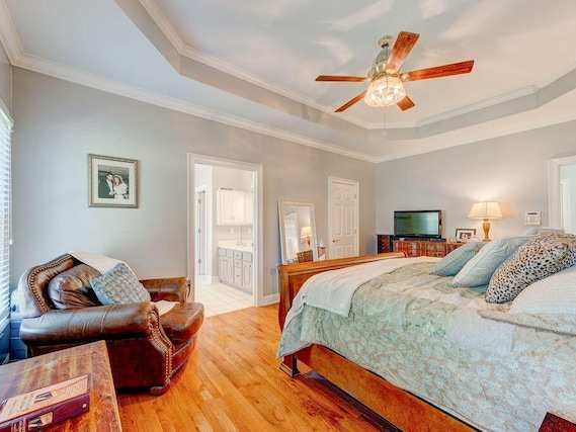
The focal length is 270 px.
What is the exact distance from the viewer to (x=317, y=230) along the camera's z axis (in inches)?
183

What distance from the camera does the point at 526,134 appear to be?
13.0 ft

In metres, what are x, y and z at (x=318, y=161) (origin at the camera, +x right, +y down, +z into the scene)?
(0.52, -0.95, 4.67)

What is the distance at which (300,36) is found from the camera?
2.44 metres

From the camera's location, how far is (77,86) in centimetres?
256

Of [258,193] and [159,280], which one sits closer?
[159,280]

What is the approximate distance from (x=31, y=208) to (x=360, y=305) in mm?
2840

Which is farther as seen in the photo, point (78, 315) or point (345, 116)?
point (345, 116)

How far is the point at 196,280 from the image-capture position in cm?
557

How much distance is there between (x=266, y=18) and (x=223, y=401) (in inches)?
116

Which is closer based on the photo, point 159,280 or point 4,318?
point 4,318

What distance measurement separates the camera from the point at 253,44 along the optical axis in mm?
2541

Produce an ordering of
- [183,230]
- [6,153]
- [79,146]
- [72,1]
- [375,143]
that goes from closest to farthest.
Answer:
[72,1], [6,153], [79,146], [183,230], [375,143]

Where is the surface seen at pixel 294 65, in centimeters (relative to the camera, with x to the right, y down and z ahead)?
(6, -162, 289)

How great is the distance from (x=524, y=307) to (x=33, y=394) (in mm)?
1870

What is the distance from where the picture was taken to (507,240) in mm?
1572

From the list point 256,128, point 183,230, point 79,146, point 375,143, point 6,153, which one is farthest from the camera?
point 375,143

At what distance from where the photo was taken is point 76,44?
2142 millimetres

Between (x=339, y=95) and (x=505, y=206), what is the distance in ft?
10.1

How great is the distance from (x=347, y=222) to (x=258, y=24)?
3.68 meters

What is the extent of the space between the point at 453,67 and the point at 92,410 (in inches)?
117

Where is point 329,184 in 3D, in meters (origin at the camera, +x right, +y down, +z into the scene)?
(0.74, -0.56, 4.83)

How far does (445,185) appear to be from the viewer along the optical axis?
4784 millimetres
